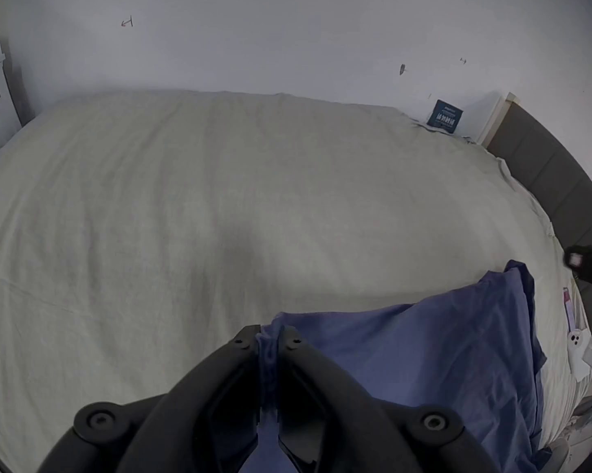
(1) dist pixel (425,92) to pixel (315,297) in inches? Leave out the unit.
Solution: 37
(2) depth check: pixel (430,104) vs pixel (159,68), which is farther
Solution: pixel (430,104)
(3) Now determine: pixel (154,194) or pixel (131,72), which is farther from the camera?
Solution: pixel (131,72)
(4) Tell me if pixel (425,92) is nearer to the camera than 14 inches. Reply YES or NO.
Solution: NO
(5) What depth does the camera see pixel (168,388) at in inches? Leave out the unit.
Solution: 7
